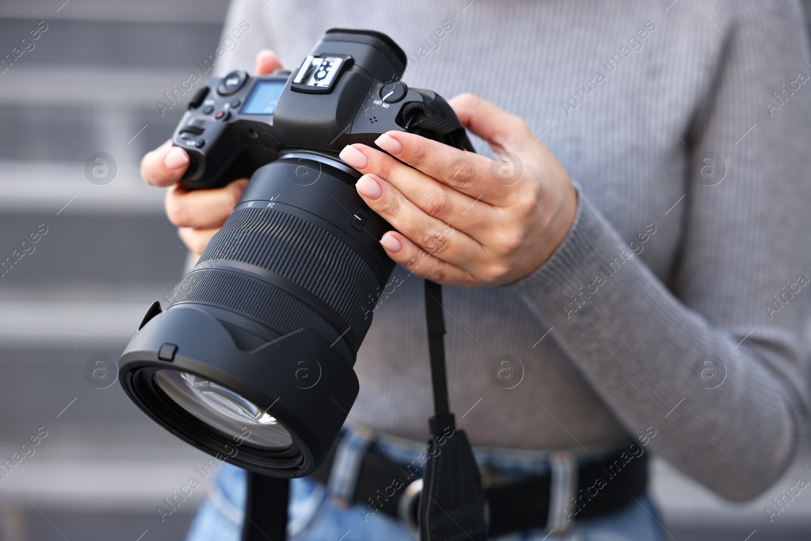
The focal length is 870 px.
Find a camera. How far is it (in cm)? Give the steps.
Location: (281, 259)
Endpoints: (219, 457), (348, 32)
Size in the image = sqrt((348 - 219)**2 + (457 - 32)**2) = 444 px
Real size ~ 19.3 cm
Distance = focal length * real size / size in the image = 870 * 19.3 / 444 = 37.8 cm
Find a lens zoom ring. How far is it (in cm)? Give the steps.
Location: (255, 302)
Endpoints: (184, 278), (353, 356)
Size in the image = sqrt((353 - 184)**2 + (356 - 278)**2) = 186 px
Real size ~ 7.5 cm
Distance = focal length * real size / size in the image = 870 * 7.5 / 186 = 35.1 cm
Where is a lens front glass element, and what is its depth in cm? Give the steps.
Location: (223, 410)
Endpoints: (155, 373), (290, 444)
Size in the image = sqrt((290 - 155)**2 + (444 - 373)**2) = 153 px
Real size ~ 6.7 cm
Distance = focal length * real size / size in the image = 870 * 6.7 / 153 = 38.1 cm
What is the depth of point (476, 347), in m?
0.48
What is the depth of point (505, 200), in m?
0.38
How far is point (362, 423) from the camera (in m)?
0.51
